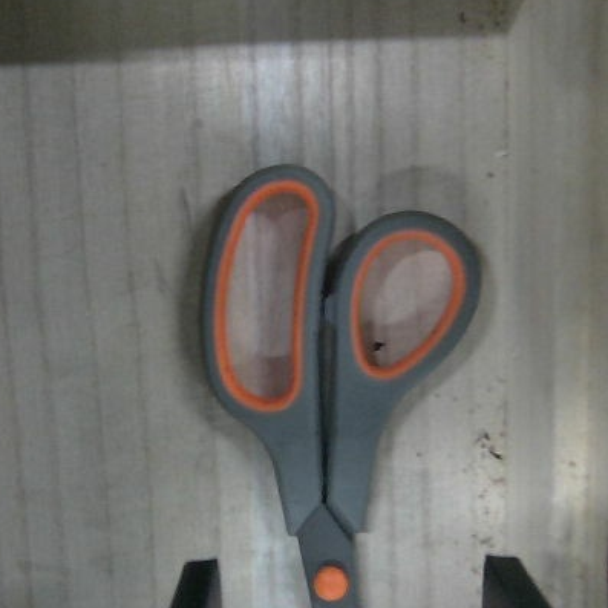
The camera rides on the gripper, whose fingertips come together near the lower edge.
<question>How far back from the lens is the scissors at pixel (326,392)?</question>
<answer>8.2 in.</answer>
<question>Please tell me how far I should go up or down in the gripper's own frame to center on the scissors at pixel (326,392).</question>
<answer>Up: 1.4 in.</answer>
